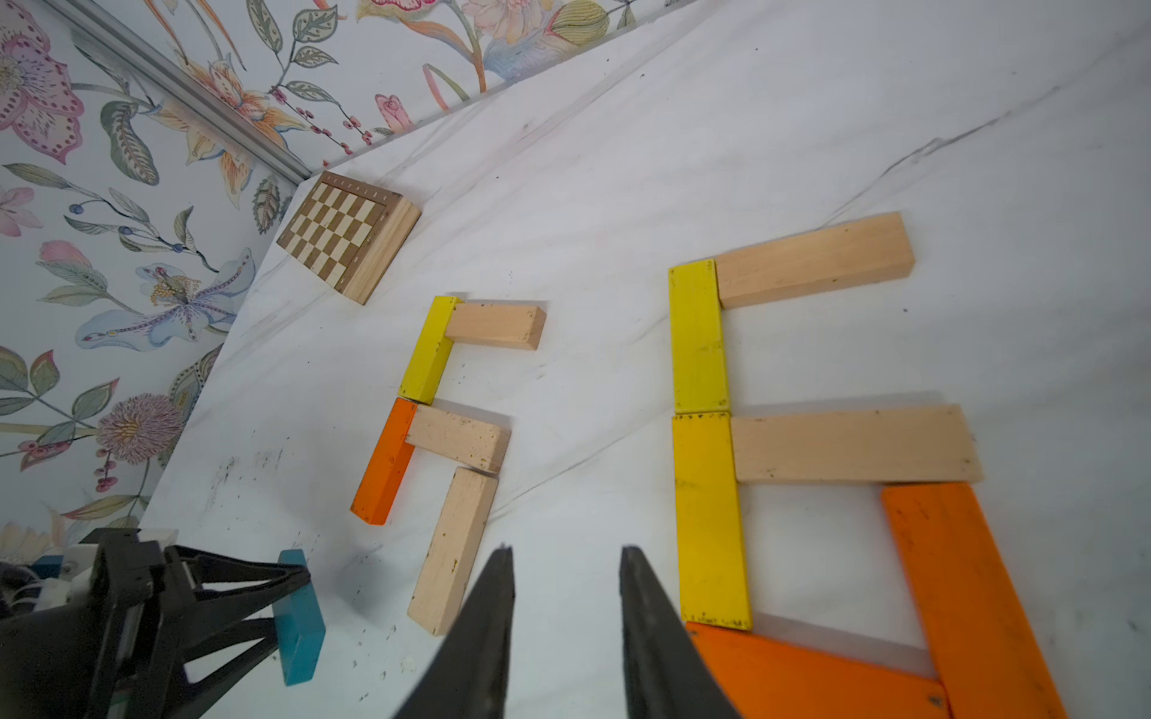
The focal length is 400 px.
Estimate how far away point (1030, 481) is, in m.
0.16
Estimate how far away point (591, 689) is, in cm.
20.5
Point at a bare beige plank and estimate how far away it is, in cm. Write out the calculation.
Position in the image: (437, 597)
Opposite edges: (430, 545), (474, 560)
Size in the image = sqrt((474 - 430)^2 + (560 - 545)^2) = 46 px
True size: about 3.1 cm
Distance from the camera = focal length * true size / size in the image = 400 * 3.1 / 46 = 27.0 cm
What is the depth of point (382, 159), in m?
0.57
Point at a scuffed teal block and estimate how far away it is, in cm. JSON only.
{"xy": [297, 615], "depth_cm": 24.7}
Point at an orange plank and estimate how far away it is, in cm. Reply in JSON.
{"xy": [981, 640], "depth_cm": 14.1}
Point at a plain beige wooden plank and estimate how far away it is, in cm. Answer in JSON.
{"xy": [881, 445], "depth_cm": 17.5}
